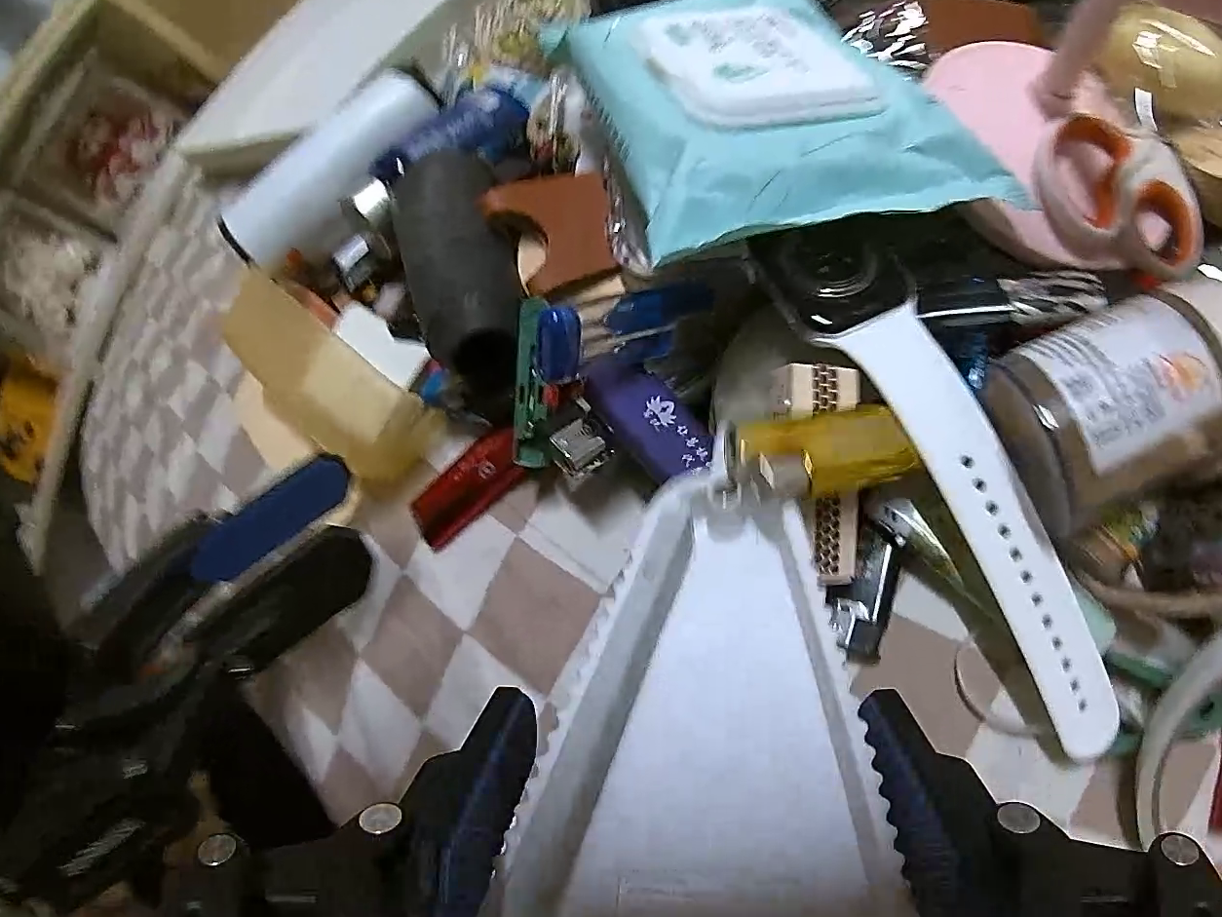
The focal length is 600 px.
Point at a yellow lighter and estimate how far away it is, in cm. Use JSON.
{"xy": [828, 455], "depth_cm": 14.5}
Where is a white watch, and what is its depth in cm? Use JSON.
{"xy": [965, 460], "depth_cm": 14.2}
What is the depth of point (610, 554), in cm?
19.5
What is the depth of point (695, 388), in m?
0.18
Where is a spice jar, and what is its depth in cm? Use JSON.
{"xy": [1140, 372], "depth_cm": 11.0}
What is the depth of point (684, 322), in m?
0.17
